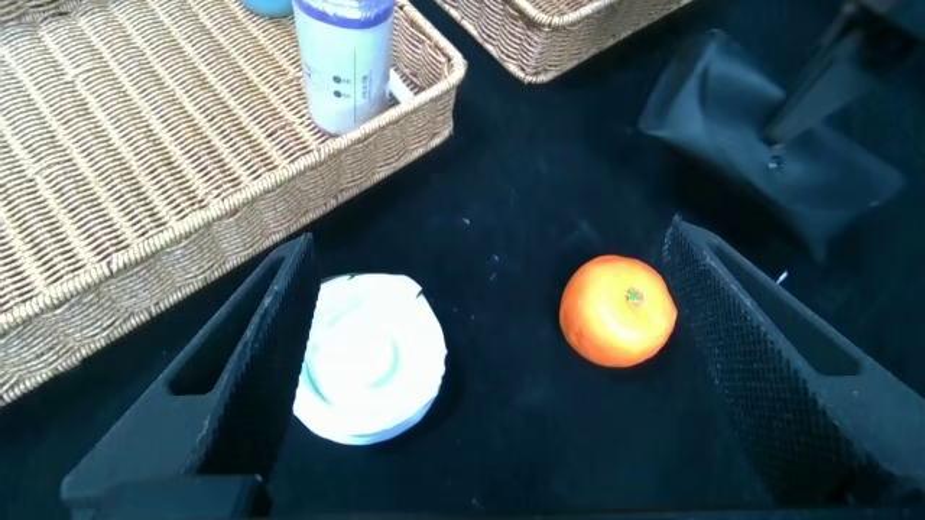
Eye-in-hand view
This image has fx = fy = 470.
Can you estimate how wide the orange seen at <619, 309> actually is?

7.1 cm

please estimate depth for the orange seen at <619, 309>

29.5 cm

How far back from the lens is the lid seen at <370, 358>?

28.1 cm

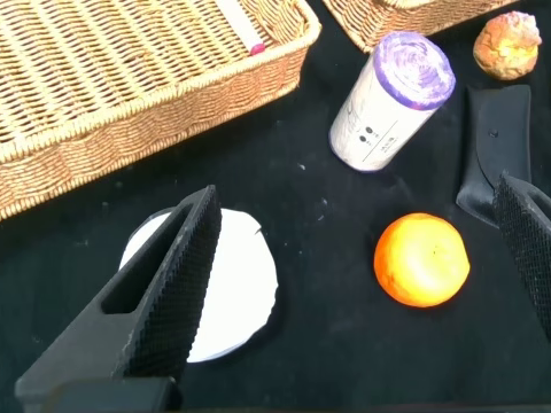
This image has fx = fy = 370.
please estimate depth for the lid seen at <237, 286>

24.8 cm

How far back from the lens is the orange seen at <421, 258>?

27.9 cm

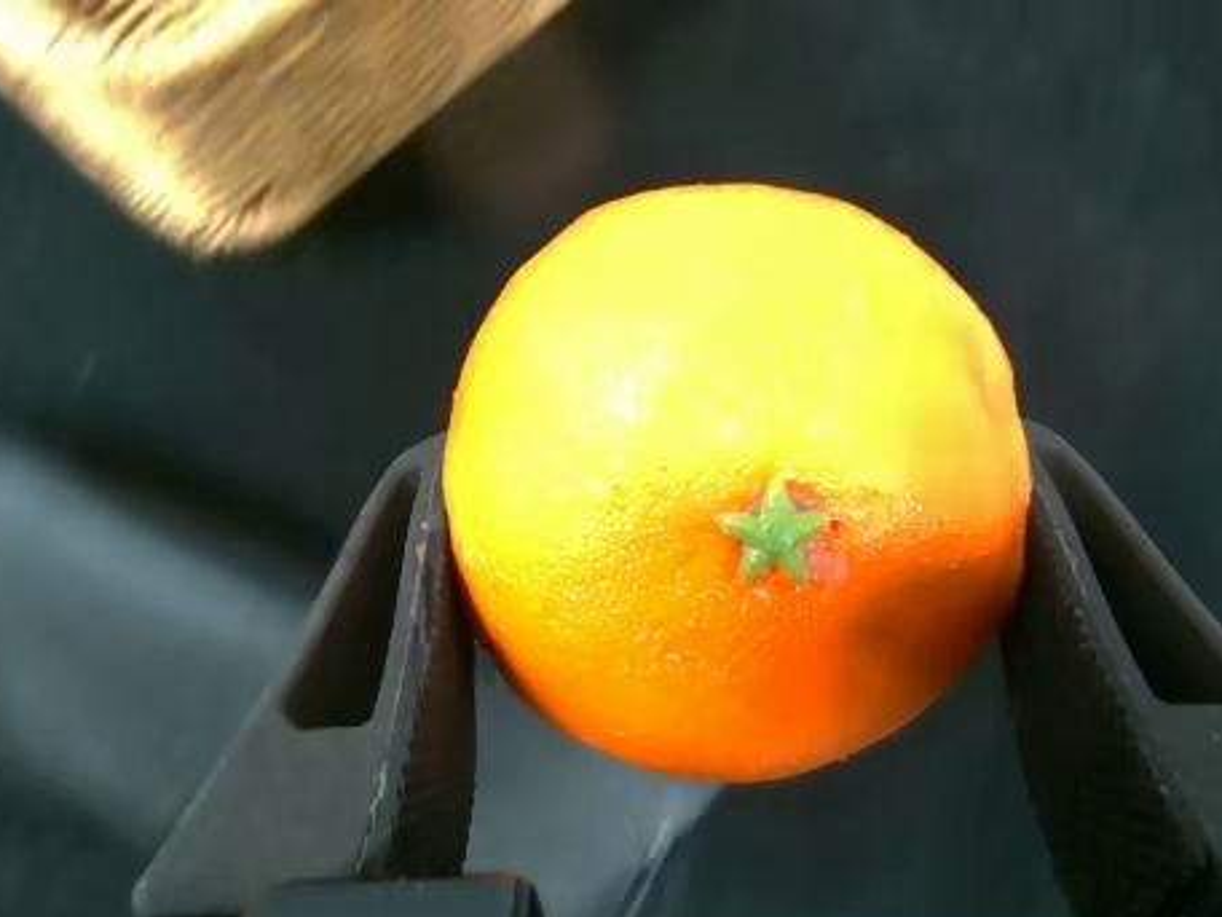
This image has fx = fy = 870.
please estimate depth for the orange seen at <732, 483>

8.0 cm

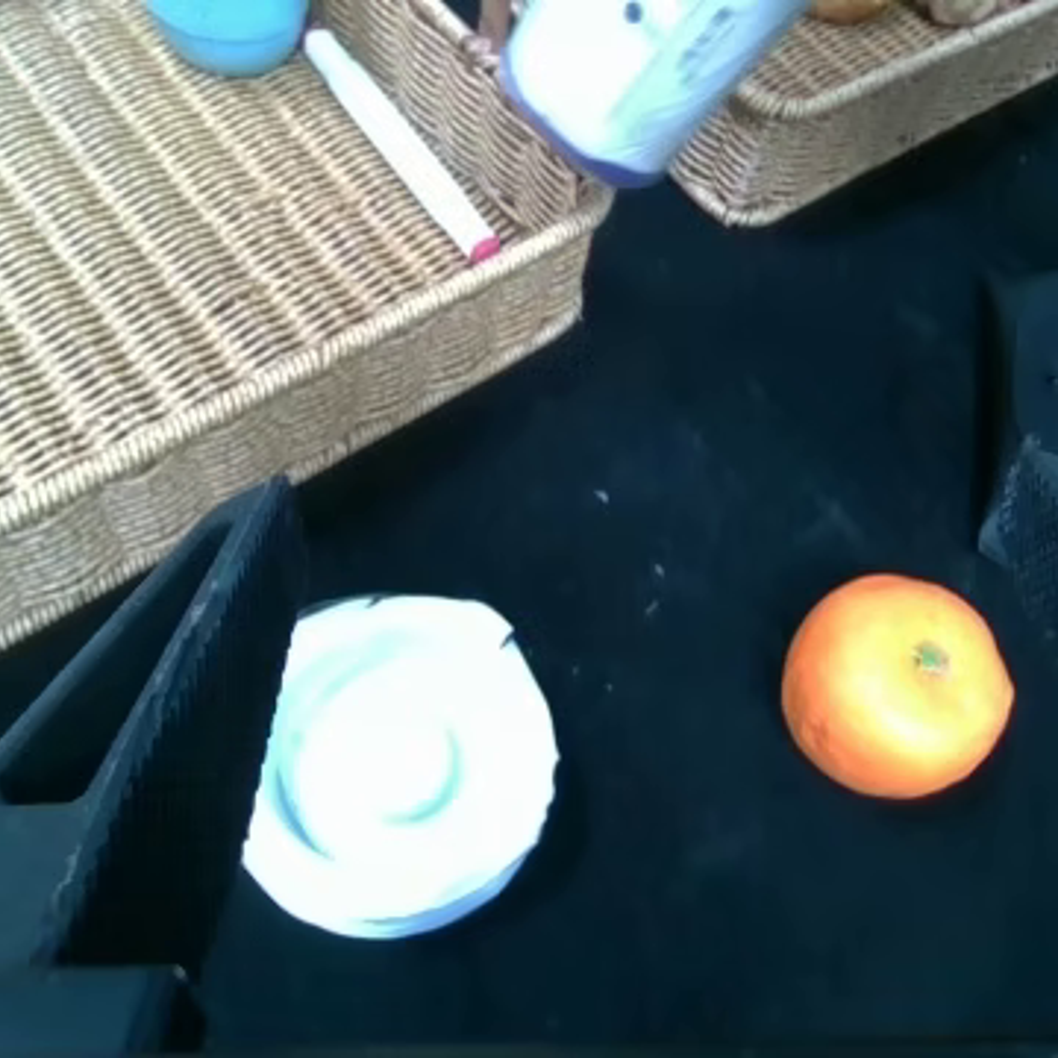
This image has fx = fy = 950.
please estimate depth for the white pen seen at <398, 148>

41.8 cm

